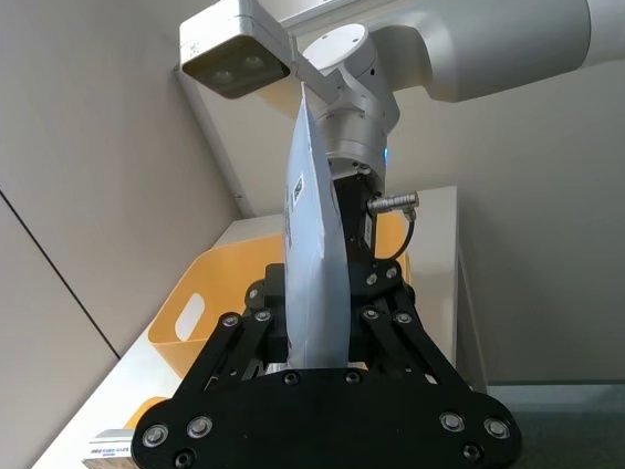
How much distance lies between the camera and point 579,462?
970 mm

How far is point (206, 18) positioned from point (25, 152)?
0.45 metres

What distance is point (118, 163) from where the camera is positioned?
0.67m

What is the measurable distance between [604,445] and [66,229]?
1.17 metres

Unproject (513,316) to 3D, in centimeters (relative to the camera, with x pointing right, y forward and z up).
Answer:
(43.1, 94.7, -17.7)

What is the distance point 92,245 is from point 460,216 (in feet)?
2.13

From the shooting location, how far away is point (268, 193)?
0.92 m

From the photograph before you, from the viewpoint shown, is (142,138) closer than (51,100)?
No

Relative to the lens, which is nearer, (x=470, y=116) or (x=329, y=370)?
(x=329, y=370)

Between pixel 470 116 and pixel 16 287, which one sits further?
pixel 470 116

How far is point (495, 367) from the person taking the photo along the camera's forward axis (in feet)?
3.40

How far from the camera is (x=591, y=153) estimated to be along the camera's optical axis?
0.73 m

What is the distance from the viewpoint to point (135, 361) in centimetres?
63.0

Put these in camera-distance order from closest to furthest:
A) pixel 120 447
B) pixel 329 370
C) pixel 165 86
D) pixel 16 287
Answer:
pixel 329 370
pixel 120 447
pixel 16 287
pixel 165 86

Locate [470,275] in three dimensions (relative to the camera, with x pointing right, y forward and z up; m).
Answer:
(0.329, 0.917, -0.086)

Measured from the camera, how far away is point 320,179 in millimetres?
136

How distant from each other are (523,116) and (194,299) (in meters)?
0.62

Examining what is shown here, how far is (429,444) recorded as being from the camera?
0.10 m

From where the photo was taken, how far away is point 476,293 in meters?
0.94

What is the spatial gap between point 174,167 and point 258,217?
228mm

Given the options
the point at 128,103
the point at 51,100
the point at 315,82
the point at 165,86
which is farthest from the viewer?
the point at 165,86

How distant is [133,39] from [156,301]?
1.473 feet

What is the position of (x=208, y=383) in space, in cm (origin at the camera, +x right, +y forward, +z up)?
(-3.2, 13.3, -4.6)
